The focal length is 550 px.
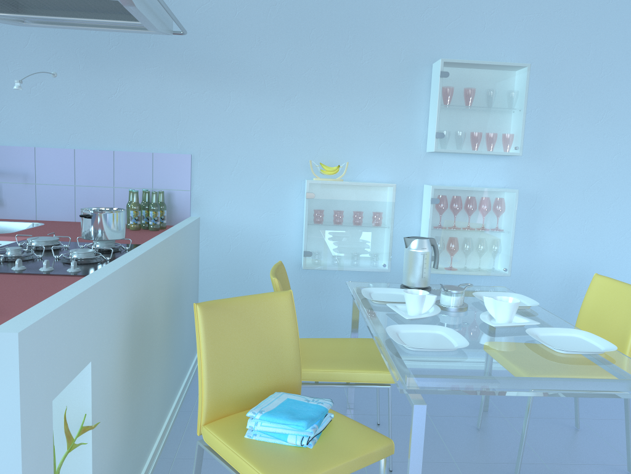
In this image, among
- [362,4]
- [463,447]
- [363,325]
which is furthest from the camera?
[363,325]

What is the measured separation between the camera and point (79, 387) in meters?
1.29

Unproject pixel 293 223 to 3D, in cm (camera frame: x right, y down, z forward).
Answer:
(-12, -7, 290)

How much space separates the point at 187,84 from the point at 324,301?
52.6 inches

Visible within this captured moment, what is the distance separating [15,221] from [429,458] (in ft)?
7.29

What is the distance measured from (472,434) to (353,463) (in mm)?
1134

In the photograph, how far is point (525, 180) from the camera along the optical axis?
294cm

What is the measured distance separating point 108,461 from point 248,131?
180 cm

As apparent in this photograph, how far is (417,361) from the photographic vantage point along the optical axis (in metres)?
1.47

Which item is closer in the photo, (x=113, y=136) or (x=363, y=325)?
(x=113, y=136)

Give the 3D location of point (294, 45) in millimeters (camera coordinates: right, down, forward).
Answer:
(-105, -970, 2779)

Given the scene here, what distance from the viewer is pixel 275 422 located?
1.43 metres

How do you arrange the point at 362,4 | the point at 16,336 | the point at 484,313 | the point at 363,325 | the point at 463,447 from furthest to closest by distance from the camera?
1. the point at 363,325
2. the point at 362,4
3. the point at 463,447
4. the point at 484,313
5. the point at 16,336

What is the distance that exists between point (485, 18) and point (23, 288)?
97.9 inches

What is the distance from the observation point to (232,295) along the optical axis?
9.63ft

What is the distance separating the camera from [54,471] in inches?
47.5

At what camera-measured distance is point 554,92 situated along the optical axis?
2880mm

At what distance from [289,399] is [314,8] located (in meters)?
2.01

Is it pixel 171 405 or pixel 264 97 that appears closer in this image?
pixel 171 405

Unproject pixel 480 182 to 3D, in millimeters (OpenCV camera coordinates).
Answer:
(882, -289, 2924)

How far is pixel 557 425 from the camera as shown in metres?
2.44

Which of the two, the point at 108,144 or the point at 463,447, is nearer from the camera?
the point at 463,447

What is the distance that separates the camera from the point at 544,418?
8.19 feet
